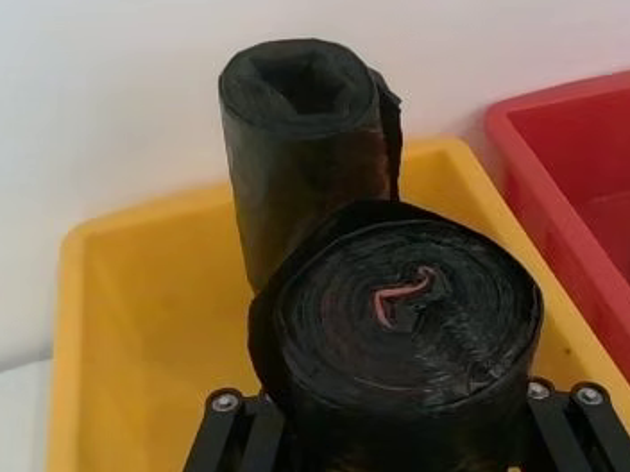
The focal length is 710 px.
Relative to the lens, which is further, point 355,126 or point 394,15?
point 394,15

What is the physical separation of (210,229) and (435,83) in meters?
0.124

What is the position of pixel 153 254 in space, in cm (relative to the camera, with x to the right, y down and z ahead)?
(-7.2, 0.9, 32.6)

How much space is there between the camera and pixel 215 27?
0.297m

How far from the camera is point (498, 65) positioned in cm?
33.2

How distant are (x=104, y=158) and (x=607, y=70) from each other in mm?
244

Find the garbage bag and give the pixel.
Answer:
[401,338]

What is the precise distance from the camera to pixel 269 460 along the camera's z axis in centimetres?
13.1

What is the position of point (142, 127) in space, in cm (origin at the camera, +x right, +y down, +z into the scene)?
(-7.4, -4.6, 31.6)

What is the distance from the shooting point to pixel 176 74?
0.305 metres

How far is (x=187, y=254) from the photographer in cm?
33.1

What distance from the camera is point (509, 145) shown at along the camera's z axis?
1.043ft

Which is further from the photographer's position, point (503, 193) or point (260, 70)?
point (503, 193)

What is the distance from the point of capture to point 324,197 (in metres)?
0.190

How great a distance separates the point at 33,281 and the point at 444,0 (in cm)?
23.2

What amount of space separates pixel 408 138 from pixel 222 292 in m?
0.117

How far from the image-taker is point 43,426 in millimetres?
328

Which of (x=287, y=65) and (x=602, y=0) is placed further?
(x=602, y=0)
